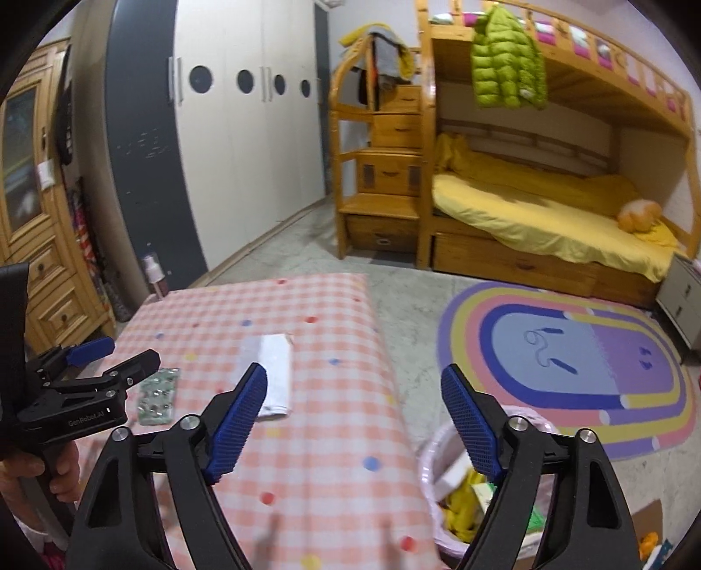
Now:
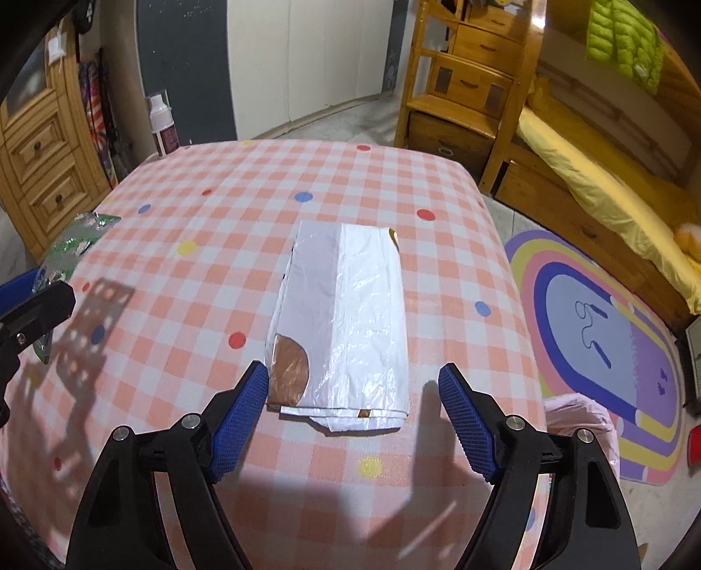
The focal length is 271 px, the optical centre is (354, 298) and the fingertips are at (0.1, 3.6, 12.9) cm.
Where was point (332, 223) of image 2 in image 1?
[259, 336]
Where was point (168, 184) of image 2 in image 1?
[170, 320]
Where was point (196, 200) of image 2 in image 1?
[190, 330]
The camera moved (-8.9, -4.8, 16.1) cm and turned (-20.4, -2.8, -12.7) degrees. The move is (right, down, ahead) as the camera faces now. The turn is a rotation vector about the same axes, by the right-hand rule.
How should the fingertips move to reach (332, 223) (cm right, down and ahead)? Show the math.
Same point in image 1: (259, 336)
Lens distortion: too large to triangulate
Depth by eye ≈ 17.1 cm
Right of the camera = (x − centre x) × depth ÷ focal length = (332 − 354) × 17.1 ÷ 271 = -1.4 cm
Down from the camera = (y − centre y) × depth ÷ focal length = (223 − 298) × 17.1 ÷ 271 = -4.7 cm
From the fingertips = (right, down, depth) − fingertips = (-1.4, -4.7, 17.1) − (0.1, 3.6, 12.9) = (-1.5, -8.3, 4.2) cm
Between the fingers? no
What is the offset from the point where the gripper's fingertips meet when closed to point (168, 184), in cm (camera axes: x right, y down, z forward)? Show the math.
Same point in image 1: (170, 320)
Lens distortion: too large to triangulate
Depth by eye ≈ 21.3 cm
Right of the camera ≈ -19.3 cm
Down from the camera ≈ -11.8 cm
From the fingertips = (right, down, depth) − fingertips = (-19.3, -11.8, 21.3) − (0.1, 3.6, 12.9) = (-19.4, -15.4, 8.4) cm
Between the fingers? no
